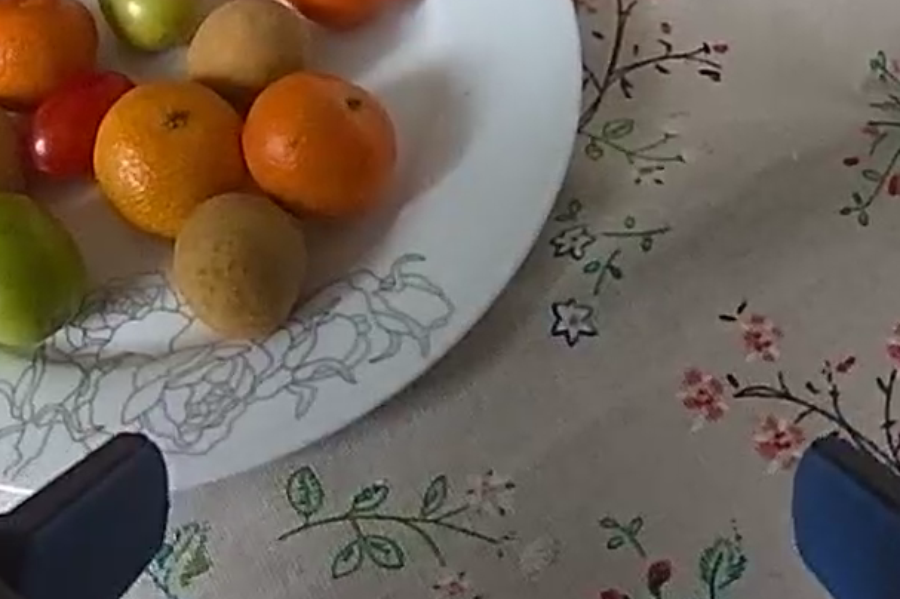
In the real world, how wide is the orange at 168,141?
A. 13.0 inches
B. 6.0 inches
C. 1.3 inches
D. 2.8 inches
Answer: C
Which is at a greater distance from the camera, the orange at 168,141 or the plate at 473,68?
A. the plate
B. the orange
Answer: A
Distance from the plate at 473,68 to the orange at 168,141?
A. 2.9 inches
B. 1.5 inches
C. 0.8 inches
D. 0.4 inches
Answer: A
